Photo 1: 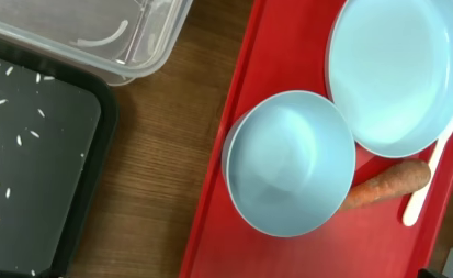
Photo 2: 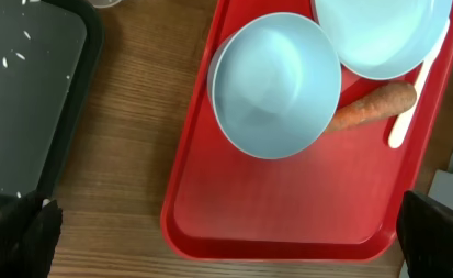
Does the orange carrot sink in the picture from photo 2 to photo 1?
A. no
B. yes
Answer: B.
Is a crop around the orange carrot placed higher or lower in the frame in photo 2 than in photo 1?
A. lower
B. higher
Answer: B.
